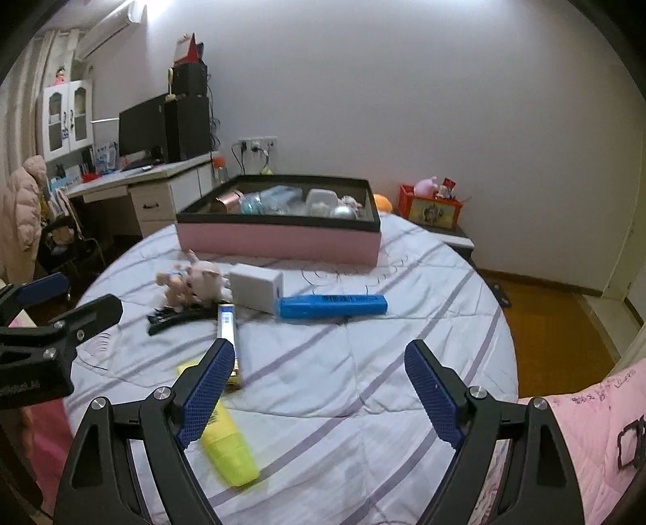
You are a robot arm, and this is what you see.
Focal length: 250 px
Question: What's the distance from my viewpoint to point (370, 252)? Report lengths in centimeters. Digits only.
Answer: 30.0

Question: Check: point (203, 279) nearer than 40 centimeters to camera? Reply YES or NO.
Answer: YES

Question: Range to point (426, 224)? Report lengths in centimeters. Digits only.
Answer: 121.6

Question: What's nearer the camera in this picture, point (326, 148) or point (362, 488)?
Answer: point (362, 488)

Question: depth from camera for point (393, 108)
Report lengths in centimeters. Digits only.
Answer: 108.0

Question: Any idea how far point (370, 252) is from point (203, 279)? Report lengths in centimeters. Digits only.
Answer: 19.4

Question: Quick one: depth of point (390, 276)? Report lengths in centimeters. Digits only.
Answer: 28.7

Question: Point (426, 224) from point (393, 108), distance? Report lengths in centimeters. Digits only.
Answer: 66.8

